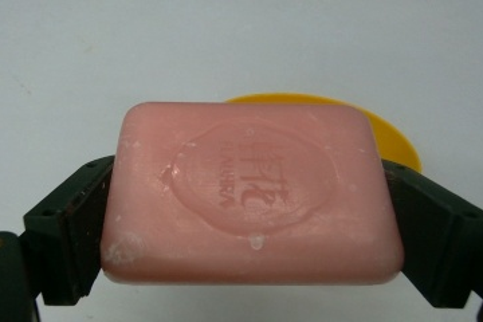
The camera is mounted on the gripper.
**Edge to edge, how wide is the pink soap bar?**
approx. 1.9 inches

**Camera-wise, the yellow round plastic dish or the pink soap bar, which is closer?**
the pink soap bar

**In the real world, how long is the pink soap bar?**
approx. 2.9 inches

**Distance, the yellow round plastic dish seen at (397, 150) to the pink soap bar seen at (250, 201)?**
approx. 4.9 inches

